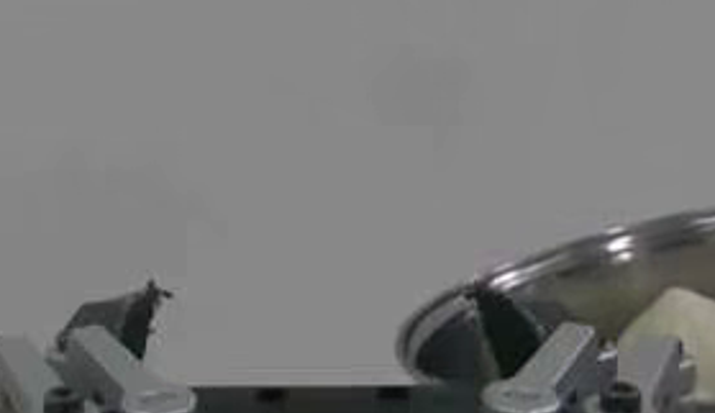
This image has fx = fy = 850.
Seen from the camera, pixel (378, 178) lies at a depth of 64.6 centimetres.
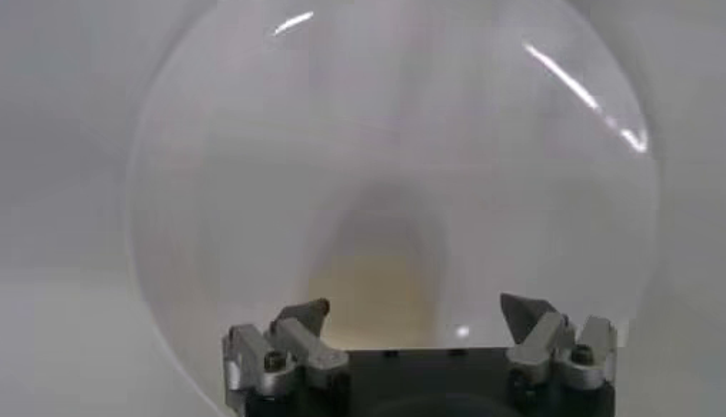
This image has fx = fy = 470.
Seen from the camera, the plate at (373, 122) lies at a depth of 30.3 centimetres.
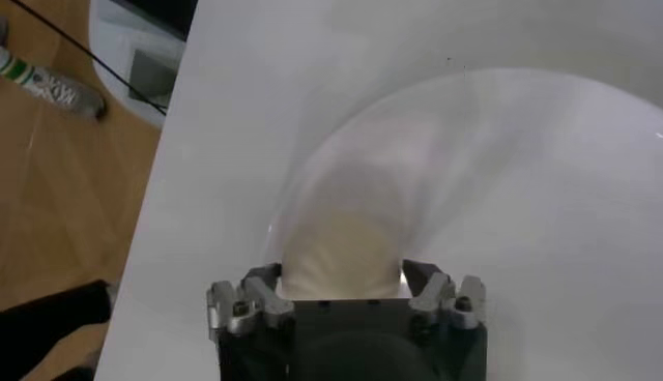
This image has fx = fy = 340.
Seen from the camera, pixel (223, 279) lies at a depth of 26.8 centimetres.
